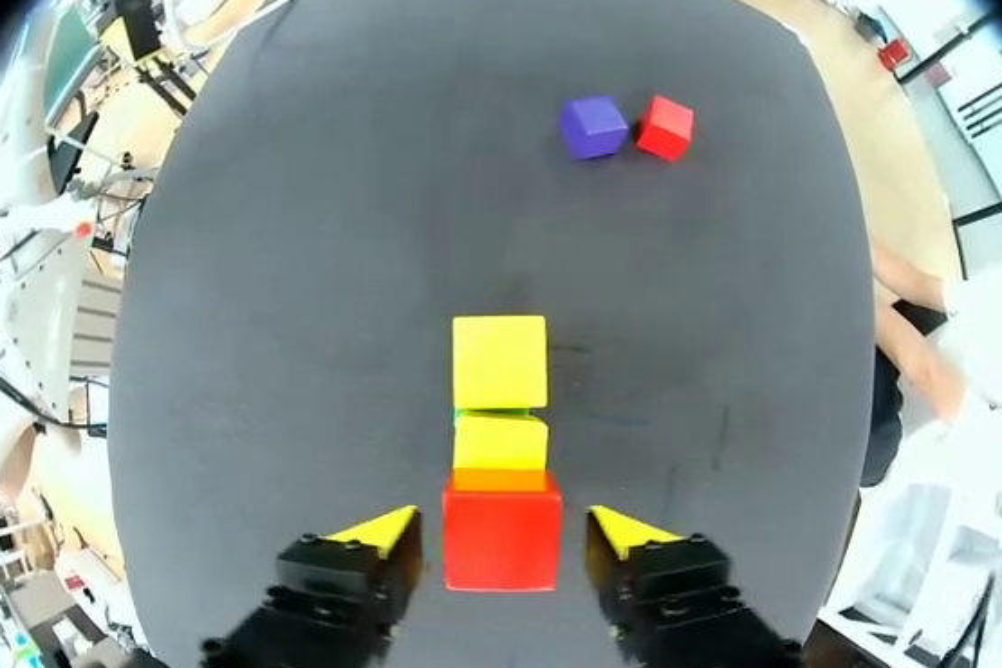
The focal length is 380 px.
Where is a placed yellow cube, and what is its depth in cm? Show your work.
Position in the image: (491, 441)
Edge pixels: (456, 440), (546, 443)
Span in the image = √((546 - 456)² + (443 - 440)²) = 90 px
True span ≈ 2.9 cm
Depth = focal length × true span / span in the image = 380 × 2.9 / 90 = 12.2 cm
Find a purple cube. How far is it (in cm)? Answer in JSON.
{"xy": [596, 130], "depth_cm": 18.8}
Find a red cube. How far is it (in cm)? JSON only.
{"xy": [668, 125], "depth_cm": 19.1}
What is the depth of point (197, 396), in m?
0.20
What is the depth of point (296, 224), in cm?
20.5
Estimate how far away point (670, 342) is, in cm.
21.3
